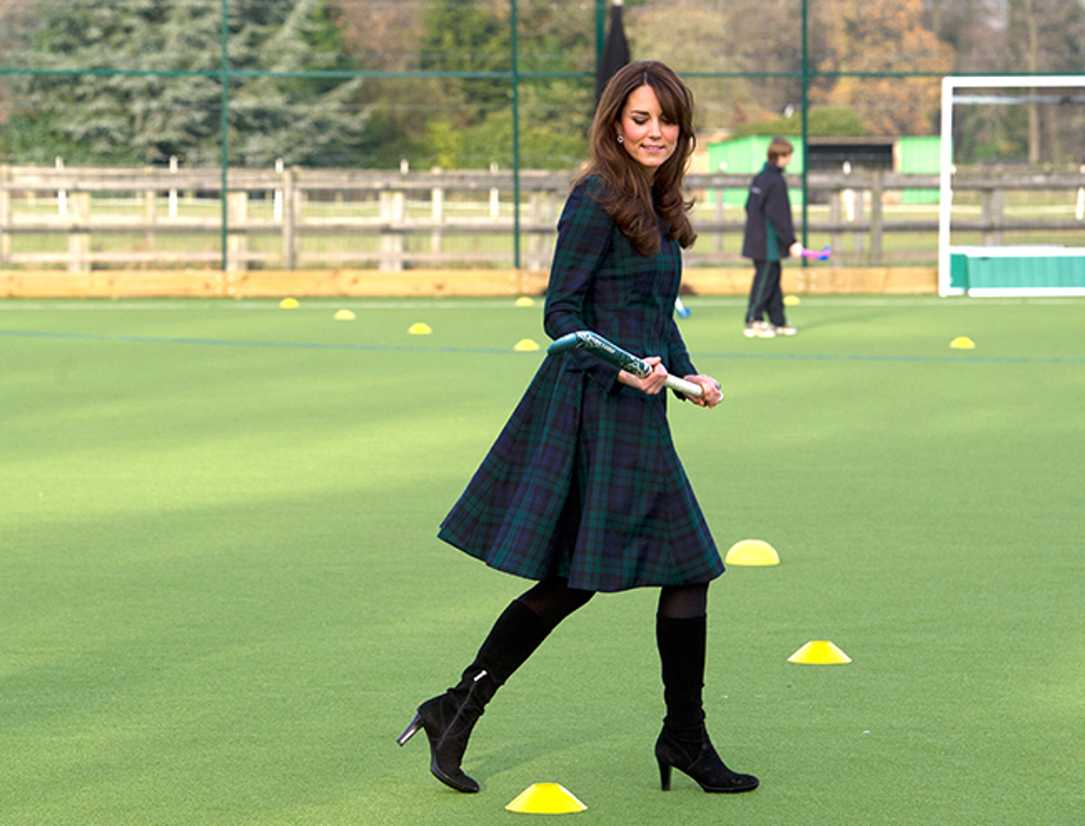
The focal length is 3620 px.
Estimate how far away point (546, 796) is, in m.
8.250
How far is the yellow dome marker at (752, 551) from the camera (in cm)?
1363.3
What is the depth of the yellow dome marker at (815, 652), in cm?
1077.3
